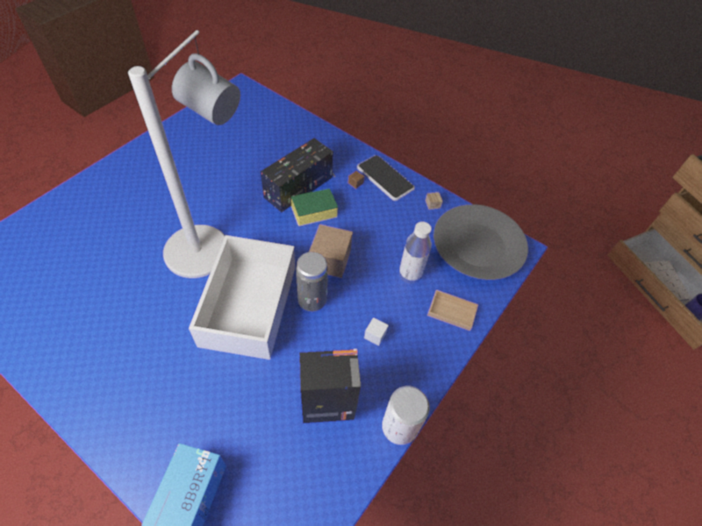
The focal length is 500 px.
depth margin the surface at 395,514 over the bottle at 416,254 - 0.59 meters
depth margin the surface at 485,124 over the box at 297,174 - 1.60 meters
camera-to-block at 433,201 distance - 1.22 meters
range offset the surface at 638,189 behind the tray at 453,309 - 1.46 meters
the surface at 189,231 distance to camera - 1.04 meters
